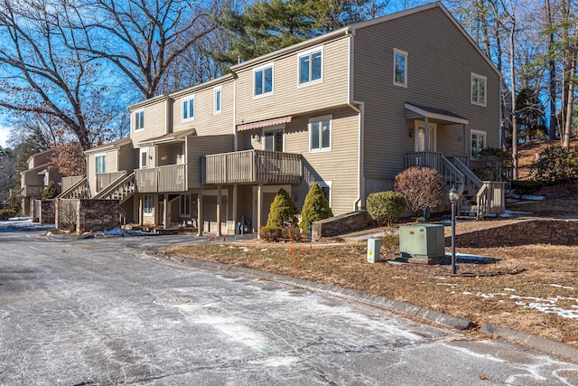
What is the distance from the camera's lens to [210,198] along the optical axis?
2695cm

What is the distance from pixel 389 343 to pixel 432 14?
2007 cm

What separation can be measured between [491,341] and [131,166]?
29.9m

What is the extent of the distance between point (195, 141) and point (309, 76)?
6.61 m

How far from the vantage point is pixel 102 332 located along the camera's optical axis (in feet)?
22.0

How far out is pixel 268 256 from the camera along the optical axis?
1395 cm

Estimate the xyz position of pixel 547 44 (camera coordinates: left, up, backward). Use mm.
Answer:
(-19075, 10919, -36250)

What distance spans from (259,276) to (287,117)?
11.2 m

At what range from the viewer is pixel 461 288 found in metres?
9.02

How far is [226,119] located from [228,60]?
13135 mm

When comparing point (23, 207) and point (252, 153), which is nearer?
point (252, 153)

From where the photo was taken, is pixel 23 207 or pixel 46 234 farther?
pixel 23 207

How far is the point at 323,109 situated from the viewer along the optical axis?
20453mm

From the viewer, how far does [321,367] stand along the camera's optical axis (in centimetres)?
539

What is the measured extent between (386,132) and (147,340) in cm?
1584

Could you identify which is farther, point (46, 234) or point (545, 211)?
point (46, 234)

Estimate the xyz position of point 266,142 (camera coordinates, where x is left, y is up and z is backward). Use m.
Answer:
(1.09, 2.49, -24.23)

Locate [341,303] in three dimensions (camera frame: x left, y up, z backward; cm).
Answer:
(-96, -199, -890)

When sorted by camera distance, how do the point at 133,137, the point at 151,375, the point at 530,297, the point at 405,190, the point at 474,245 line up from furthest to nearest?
the point at 133,137, the point at 405,190, the point at 474,245, the point at 530,297, the point at 151,375

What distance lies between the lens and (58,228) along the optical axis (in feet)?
90.7

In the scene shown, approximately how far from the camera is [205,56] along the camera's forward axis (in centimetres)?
4344

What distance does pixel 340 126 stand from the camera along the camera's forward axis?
20.3 m

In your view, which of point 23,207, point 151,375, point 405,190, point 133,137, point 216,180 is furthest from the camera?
point 23,207
